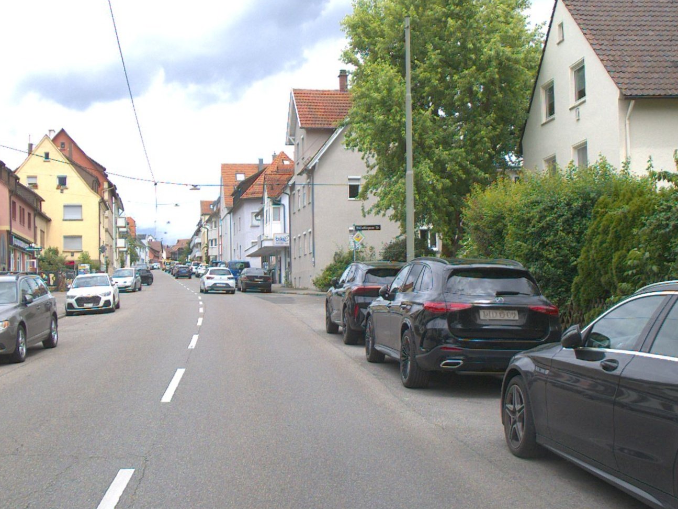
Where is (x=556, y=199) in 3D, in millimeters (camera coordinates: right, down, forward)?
(4484, -1071, 17692)

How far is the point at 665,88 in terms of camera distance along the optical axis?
1089 inches

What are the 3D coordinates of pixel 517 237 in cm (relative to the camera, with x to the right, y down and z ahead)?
(397, -36, 1910)

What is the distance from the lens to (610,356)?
566 cm

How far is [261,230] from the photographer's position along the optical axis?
78.1 meters

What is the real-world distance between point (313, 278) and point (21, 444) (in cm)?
4477

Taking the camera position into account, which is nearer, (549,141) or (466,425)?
(466,425)

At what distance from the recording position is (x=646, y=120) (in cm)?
2772

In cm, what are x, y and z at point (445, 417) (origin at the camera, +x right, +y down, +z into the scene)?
(106, 155, 853)

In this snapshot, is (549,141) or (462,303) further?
(549,141)

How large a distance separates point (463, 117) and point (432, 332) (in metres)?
25.7

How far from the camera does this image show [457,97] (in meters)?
34.3

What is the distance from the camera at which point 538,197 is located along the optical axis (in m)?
17.8

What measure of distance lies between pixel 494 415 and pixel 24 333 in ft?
29.8

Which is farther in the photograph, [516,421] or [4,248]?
[4,248]

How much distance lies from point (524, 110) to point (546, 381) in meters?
30.0

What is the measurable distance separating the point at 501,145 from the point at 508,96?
287cm

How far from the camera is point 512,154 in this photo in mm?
36912

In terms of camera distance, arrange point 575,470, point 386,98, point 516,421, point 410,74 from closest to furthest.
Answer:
point 575,470 < point 516,421 < point 410,74 < point 386,98

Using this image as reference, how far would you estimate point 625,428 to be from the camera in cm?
537

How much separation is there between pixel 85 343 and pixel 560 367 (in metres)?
13.4

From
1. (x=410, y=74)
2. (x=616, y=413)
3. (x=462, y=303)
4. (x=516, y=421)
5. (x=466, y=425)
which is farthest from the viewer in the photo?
(x=410, y=74)

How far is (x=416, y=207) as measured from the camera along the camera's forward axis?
35.9 m
